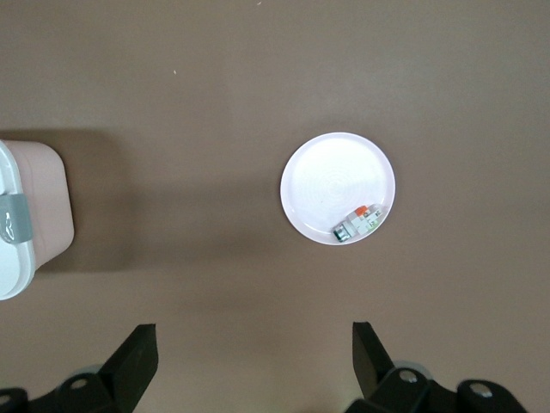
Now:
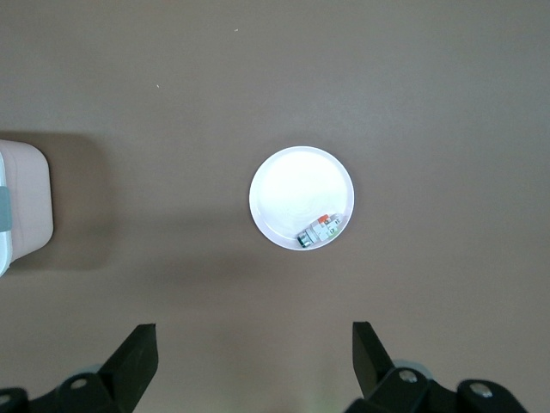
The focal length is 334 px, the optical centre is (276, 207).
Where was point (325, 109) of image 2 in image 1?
[361, 90]
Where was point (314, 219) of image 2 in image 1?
[351, 211]
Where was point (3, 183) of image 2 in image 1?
[19, 190]
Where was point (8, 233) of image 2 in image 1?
[29, 242]
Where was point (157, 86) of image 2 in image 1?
[174, 72]
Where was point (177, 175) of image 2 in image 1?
[201, 169]
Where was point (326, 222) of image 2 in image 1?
[366, 215]
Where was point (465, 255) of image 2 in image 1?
[516, 244]
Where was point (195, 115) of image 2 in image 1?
[217, 103]
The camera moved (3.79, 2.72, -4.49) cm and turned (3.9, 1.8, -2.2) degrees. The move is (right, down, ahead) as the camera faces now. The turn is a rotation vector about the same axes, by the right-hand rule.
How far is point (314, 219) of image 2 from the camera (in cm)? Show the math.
Match in image 1: (351, 211)
Lens distortion: small
With the camera's turn undone = (351, 211) rotated by (-3.9, -1.8, 2.2) degrees = (340, 236)
Shift in x = 340 - 314 = 26 px
Pixels from centre = 340 - 276 = 64 px
Depth = (focal length · move right - pixels from centre · move ahead) / shift = (334 · 3.79 - 64 · (-4.49)) / 26 = (1265.86 - (-287.36)) / 26 = 1553.22 / 26 = 59.7 cm
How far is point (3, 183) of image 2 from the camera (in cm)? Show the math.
Match in image 1: (19, 190)
Lens distortion: small
With the camera's turn undone = (19, 190) rotated by (-3.9, -1.8, 2.2) degrees = (3, 202)
Shift in y = 202 - 183 = 19 px
Pixels from centre = 202 - 207 = -5 px
Depth = (focal length · move down - pixels from centre · move ahead) / shift = (334 · 2.72 - (-5) · (-4.49)) / 19 = (908.48 - 22.45) / 19 = 886.03 / 19 = 46.6 cm
